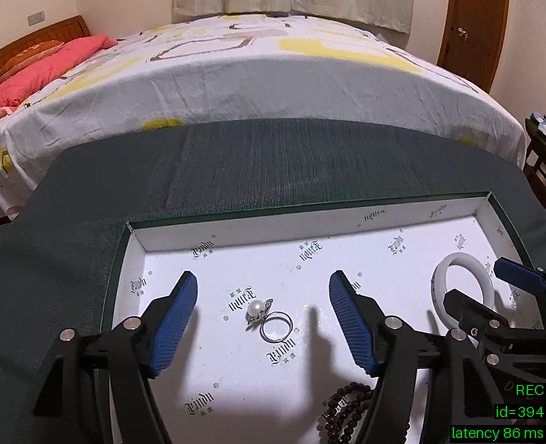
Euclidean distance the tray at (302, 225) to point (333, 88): 25.4 centimeters
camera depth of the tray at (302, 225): 16.4 centimeters
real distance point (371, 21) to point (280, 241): 176.2 centimeters
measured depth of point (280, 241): 17.3 centimeters
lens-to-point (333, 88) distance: 30.7 centimeters
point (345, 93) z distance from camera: 31.0 centimeters
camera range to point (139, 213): 20.0 centimeters
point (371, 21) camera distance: 108.4 centimeters
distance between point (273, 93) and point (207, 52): 16.8 centimeters
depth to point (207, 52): 34.0 centimeters
